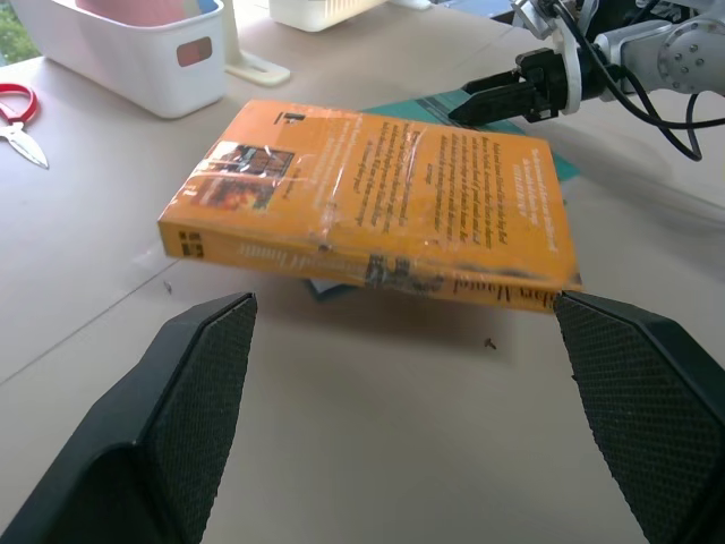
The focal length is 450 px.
distance from camera to the spot at <273, 183>? Measure in centimetres. Answer in JSON.
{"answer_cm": 27.2}
Using depth, how far is the spot at <500, 170> from the spot at <497, 50>? Measure in centimetres. Answer in JSON.
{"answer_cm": 40.6}
distance from camera to the spot at <500, 170>? Measure in centimetres. Answer in JSON.
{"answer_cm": 29.7}
what is distance of the spot at <45, 343> to the camera
Measure in centimetres. Answer in JSON.
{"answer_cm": 26.3}
How far from the spot at <632, 177> is the spot at <45, 343>? Measure in centimetres. Answer in JSON.
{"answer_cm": 49.9}
I'm trying to tell which is farther from the camera, the spot at <588, 77> or the spot at <497, 50>. Answer in JSON.
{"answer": "spot at <497, 50>"}
